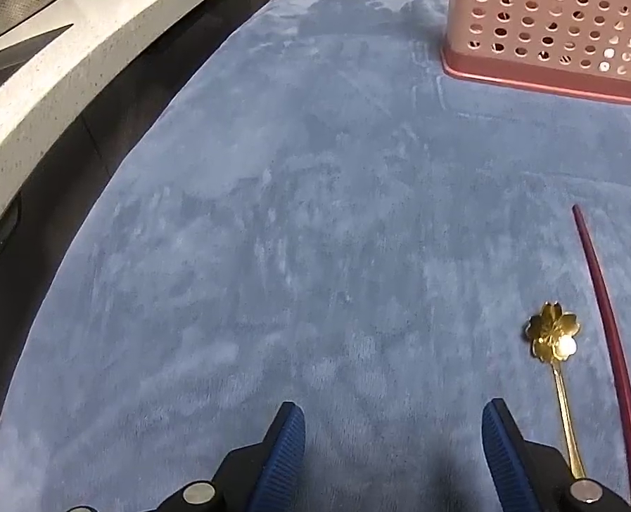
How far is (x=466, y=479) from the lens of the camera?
0.492 ft

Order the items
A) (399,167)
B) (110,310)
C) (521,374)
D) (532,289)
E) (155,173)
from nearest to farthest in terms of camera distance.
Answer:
(521,374), (532,289), (110,310), (399,167), (155,173)

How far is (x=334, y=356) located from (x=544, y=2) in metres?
0.287

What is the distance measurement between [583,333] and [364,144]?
17.7cm

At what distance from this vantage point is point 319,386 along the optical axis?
18.4 cm

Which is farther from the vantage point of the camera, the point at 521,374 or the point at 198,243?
the point at 198,243

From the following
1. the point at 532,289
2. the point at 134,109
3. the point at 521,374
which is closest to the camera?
the point at 521,374

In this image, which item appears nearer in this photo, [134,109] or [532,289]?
[532,289]

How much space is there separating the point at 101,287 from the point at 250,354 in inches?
4.26

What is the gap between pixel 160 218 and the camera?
26.0 centimetres

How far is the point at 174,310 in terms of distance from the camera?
0.218 m

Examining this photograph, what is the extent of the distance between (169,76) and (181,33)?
55mm

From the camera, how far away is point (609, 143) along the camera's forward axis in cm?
26.2

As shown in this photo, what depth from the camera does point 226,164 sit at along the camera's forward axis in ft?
0.922

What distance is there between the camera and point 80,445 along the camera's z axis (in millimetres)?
179

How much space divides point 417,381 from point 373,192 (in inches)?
4.53

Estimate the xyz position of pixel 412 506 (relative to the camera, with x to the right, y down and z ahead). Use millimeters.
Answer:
(35, 99, 147)

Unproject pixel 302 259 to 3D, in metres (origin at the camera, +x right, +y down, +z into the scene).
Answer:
(-0.007, 0.002, 0.226)

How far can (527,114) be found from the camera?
11.28 inches

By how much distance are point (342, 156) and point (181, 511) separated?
0.767 feet

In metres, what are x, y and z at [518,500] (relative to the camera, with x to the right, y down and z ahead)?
(0.041, 0.052, 0.074)

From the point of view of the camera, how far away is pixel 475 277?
8.11 inches

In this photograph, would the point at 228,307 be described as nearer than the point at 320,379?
No
